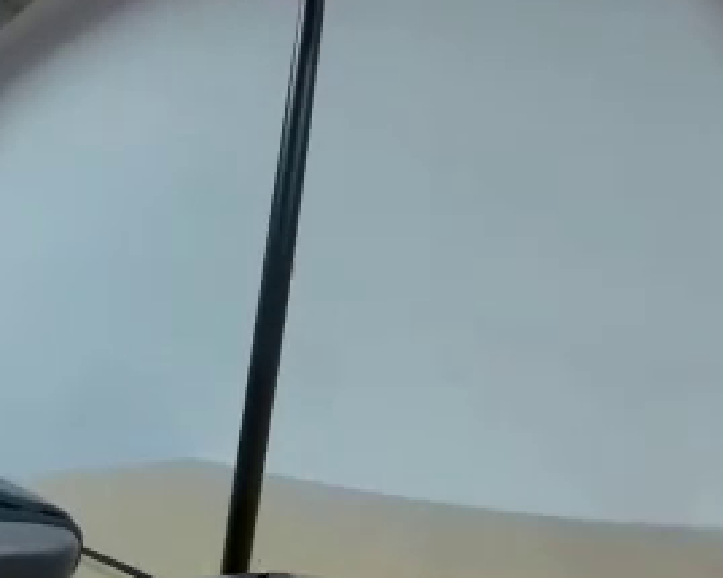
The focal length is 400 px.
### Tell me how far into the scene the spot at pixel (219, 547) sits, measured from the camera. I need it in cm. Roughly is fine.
That's 27 centimeters.

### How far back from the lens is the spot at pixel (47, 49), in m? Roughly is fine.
Looks like 1.44 meters.

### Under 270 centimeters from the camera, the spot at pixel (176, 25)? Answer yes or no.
yes

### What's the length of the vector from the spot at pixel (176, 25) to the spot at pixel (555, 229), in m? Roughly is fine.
roughly 1.26 meters

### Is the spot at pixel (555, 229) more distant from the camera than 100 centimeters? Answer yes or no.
no

